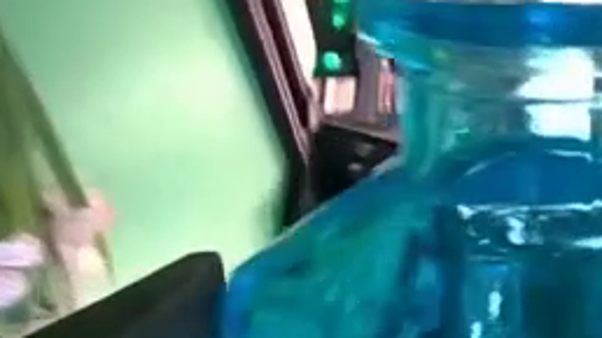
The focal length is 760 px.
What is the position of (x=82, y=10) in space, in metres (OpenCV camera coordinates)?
(-0.100, -0.074, 0.370)

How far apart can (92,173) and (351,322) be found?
311 mm

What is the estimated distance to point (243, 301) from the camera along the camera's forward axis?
9.9cm

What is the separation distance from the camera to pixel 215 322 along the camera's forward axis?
0.353ft

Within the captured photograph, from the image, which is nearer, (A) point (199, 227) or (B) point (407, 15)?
(B) point (407, 15)

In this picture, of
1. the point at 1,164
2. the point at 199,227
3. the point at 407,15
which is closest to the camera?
the point at 407,15

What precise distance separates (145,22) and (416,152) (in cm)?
36.6

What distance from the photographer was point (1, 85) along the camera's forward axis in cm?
26.6

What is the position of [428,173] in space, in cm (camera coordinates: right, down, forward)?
(1.6, 0.1, 9.5)

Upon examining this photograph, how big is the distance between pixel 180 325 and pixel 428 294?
0.101 ft

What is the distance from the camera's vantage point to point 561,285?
0.276 feet

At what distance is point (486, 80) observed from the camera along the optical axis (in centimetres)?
8.8

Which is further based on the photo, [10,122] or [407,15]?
[10,122]

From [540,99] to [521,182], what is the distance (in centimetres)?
1.0

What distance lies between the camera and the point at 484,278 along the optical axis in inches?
3.37

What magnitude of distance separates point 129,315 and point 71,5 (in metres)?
0.300

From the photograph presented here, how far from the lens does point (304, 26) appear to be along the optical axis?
697mm

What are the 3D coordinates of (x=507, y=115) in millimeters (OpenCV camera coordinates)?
(25, -6, 89)

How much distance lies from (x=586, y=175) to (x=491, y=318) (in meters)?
0.021

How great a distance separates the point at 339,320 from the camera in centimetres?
9.3

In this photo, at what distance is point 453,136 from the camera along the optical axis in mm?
92

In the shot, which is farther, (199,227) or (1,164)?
(199,227)

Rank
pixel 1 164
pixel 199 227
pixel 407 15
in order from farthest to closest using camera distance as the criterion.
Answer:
1. pixel 199 227
2. pixel 1 164
3. pixel 407 15
